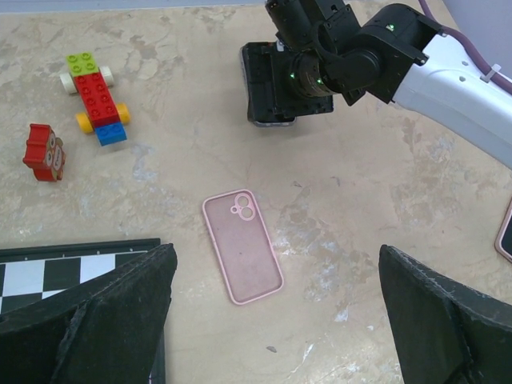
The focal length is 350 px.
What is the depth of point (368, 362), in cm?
48.1
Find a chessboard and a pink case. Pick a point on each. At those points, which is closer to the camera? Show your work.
Chessboard: pixel (4, 279), depth ~ 36.5 cm
Pink case: pixel (249, 263), depth ~ 47.1 cm
Depths: 36.5 < 47.1
Closer to the camera: chessboard
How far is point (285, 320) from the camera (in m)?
0.464
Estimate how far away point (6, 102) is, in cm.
44.3
